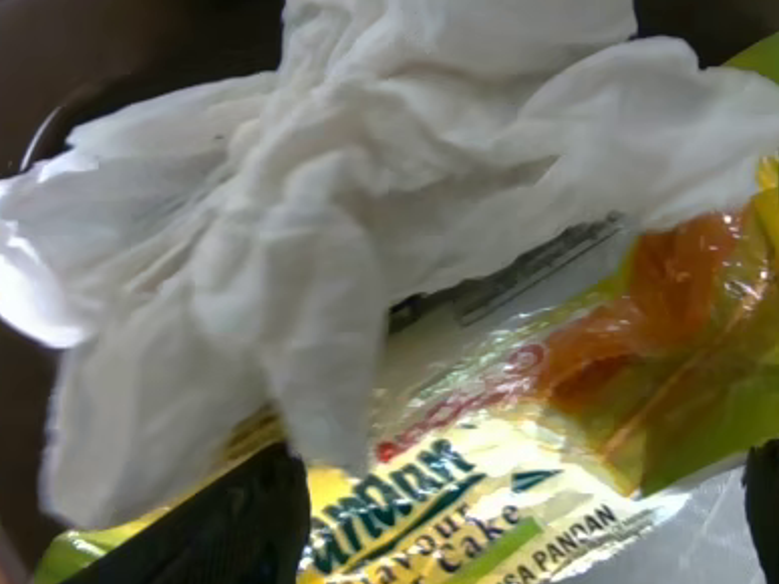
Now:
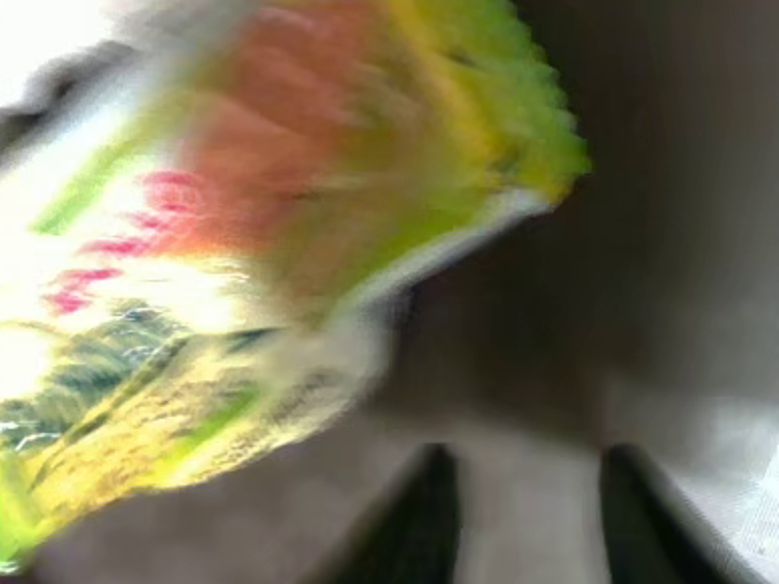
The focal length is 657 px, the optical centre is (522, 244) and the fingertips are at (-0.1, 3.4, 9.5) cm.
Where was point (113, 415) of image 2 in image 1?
[396, 545]
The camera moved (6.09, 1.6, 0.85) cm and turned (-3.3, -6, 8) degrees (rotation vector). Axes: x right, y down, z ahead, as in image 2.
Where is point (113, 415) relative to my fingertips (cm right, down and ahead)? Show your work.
Same point in image 1: (396, 545)
Lens distortion: small
Without the rotation = (396, 545) rotated by (3.3, 6, -8) degrees = (507, 507)
Disparity in x = 507 - 113 = 394 px
Pixels from centre = 507 - 522 = -15 px
Depth = (focal length · move right - pixels from centre · move ahead) / disparity = (657 · 6.09 - (-15) · 0.85) / 394 = (4001.13 - (-12.75)) / 394 = 4013.88 / 394 = 10.2 cm
Right of the camera = (x - centre x) · depth / focal length = (113 - 522) · 10.2 / 657 = -6.3 cm
Down from the camera = (y - centre y) · depth / focal length = (415 - 244) · 10.2 / 657 = 2.7 cm
From the fingertips = (right, down, depth) - fingertips = (-6.3, 2.7, 10.2) - (-0.1, 3.4, 9.5) = (-6.2, -0.7, 0.7) cm
Is that point where the fingertips would close? no
